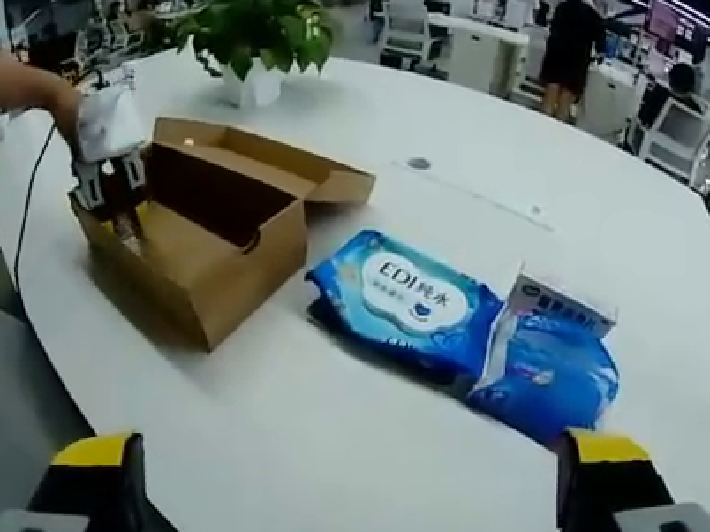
Seen from the camera, does the cardboard shoe box at (228, 191) appear closer or farther than the potted plant?
closer
in the picture, is the cardboard shoe box at (228, 191) down or up relative to the blue wipes pack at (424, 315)?
up
Judging by the photo, is the potted plant more to the left or more to the right than the blue wipes pack?
left
